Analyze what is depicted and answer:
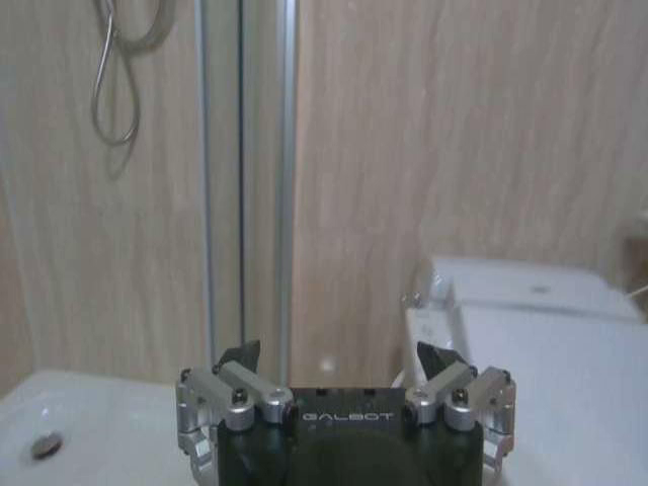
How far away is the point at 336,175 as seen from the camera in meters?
0.938

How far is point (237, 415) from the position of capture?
0.422 ft

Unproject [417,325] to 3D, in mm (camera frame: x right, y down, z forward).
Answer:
(200, 129, 741)

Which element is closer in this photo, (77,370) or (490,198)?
(490,198)

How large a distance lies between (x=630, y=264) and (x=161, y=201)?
136.3 cm

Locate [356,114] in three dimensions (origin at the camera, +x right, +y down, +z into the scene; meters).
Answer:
(0.077, -0.272, 0.896)

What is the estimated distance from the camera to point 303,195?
0.959 metres

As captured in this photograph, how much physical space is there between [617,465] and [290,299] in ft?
2.530

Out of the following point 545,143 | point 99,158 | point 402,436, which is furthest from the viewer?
point 99,158

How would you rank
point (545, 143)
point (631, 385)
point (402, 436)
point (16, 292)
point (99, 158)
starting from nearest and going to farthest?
point (402, 436) < point (631, 385) < point (545, 143) < point (99, 158) < point (16, 292)

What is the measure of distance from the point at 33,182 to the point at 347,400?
1.242 meters

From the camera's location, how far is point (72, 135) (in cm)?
95.8

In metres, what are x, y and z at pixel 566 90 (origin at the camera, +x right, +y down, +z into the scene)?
(0.614, -0.306, 0.850)

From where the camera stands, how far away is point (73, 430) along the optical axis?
985 millimetres

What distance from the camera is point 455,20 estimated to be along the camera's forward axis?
0.830 meters

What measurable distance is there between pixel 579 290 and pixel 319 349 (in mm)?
688

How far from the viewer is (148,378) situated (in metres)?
1.088

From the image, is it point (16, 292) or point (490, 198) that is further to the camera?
point (16, 292)

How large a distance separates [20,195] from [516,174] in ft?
4.762

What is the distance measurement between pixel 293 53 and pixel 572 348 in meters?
0.788

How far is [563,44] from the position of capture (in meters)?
0.826

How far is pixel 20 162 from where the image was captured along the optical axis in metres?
0.983

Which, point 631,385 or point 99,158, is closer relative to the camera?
point 631,385
